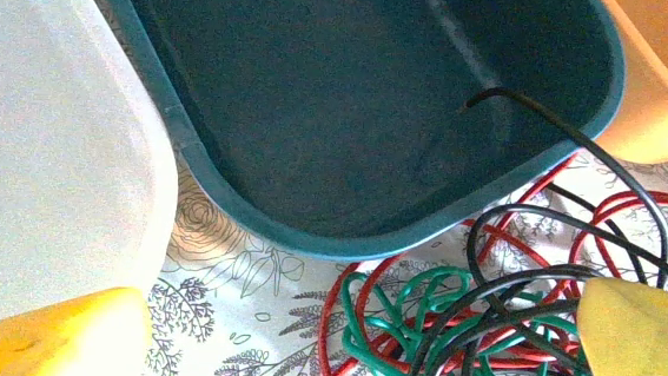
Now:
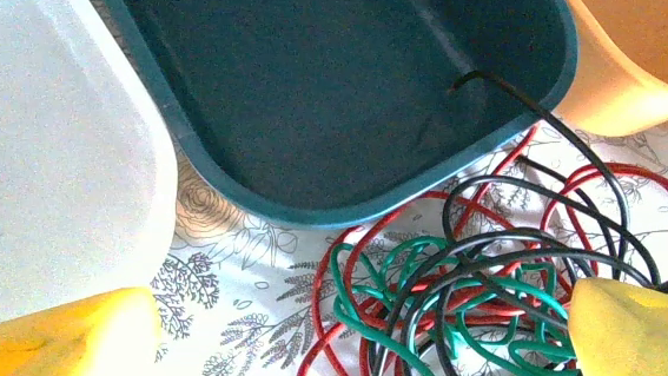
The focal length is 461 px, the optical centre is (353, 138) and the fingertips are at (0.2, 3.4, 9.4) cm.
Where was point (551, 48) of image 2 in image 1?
[594, 67]
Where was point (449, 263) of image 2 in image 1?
[475, 301]
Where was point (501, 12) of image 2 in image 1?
[534, 25]
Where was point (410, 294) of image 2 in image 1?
[435, 334]
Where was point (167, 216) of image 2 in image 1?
[165, 229]
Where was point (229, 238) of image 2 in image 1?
[227, 262]
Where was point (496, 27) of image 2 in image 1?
[527, 41]
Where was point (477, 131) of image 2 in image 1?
[507, 157]
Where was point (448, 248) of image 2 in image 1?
[475, 285]
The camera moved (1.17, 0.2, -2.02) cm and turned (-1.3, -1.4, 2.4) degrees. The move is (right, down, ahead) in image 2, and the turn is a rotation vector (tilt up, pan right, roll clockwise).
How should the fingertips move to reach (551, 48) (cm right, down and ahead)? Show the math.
Same point in image 1: (594, 67)
Lens distortion: small
Corrected for the turn = (594, 67) rotated by (1.3, 1.4, -2.4) degrees = (606, 45)
Parallax in x = 606 - 551 = 55 px
Pixels from centre = 606 - 353 = 253 px
Depth = (focal length × move right - pixels from centre × move ahead) / parallax = (461 × 1.17 - 253 × (-2.02)) / 55 = (539.37 - (-511.06)) / 55 = 1050.43 / 55 = 19.1 cm
Right of the camera = (x - centre x) × depth / focal length = (551 - 353) × 19.1 / 461 = 8.2 cm
Down from the camera = (y - centre y) × depth / focal length = (48 - 138) × 19.1 / 461 = -3.7 cm
Offset = (right, down, depth) - fingertips = (8.2, -3.7, 19.1) - (0.2, 3.4, 9.4) = (8.0, -7.1, 9.7) cm
Between the fingers? no
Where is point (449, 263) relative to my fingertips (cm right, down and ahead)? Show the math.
Same point in image 1: (475, 301)
Lens distortion: small
Corrected for the turn = (475, 301) rotated by (1.3, 1.4, -2.4) degrees = (493, 285)
Parallax in x = 493 - 449 = 44 px
Pixels from centre = 493 - 353 = 140 px
Depth = (focal length × move right - pixels from centre × move ahead) / parallax = (461 × 1.17 - 140 × (-2.02)) / 44 = (539.37 - (-282.8)) / 44 = 822.17 / 44 = 18.7 cm
Right of the camera = (x - centre x) × depth / focal length = (449 - 353) × 18.7 / 461 = 3.9 cm
Down from the camera = (y - centre y) × depth / focal length = (263 - 138) × 18.7 / 461 = 5.1 cm
Offset = (right, down, depth) - fingertips = (3.9, 5.1, 18.7) - (0.2, 3.4, 9.4) = (3.7, 1.7, 9.3) cm
Between the fingers? no
